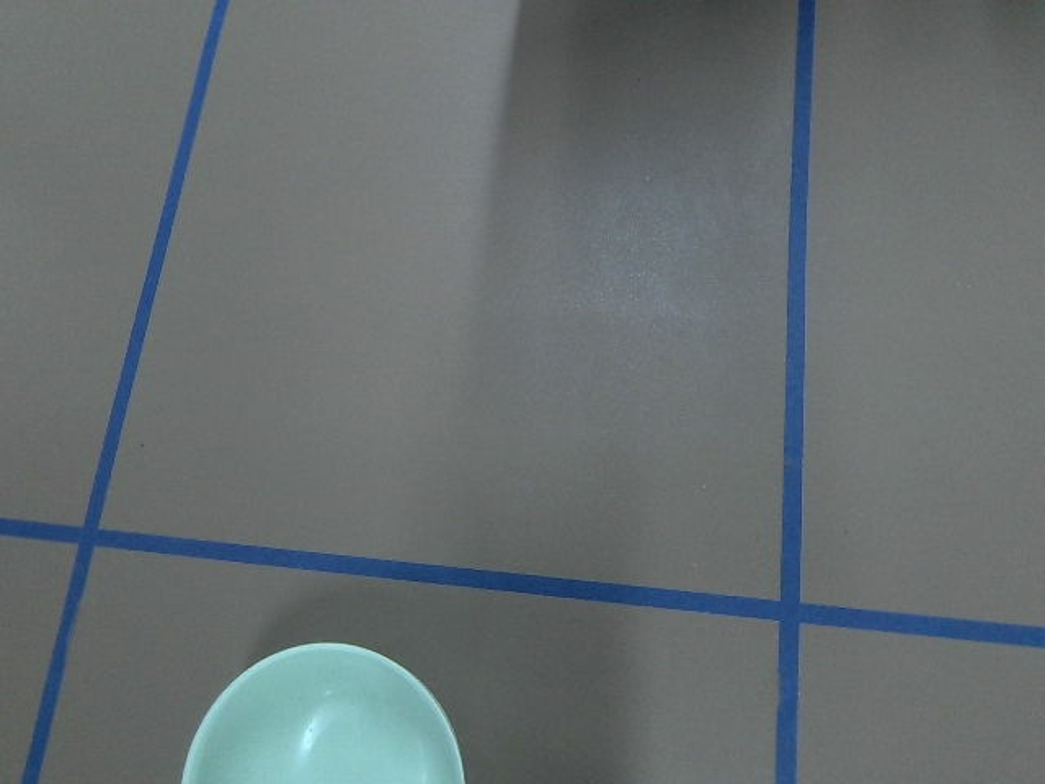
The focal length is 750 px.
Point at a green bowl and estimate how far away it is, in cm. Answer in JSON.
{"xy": [324, 711], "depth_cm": 39.3}
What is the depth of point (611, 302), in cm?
44.1
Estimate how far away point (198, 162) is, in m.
0.50
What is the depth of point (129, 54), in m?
0.53
